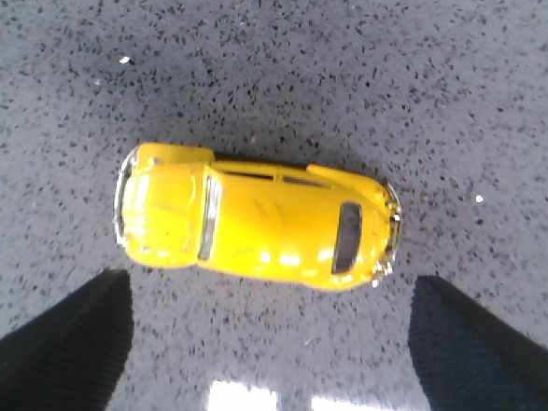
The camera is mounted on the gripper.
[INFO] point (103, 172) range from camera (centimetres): 19.8
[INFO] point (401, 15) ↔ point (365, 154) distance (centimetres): 5.9
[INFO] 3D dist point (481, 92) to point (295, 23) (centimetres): 8.3
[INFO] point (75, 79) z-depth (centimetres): 19.4
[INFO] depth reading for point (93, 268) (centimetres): 20.2
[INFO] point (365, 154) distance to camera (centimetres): 19.7
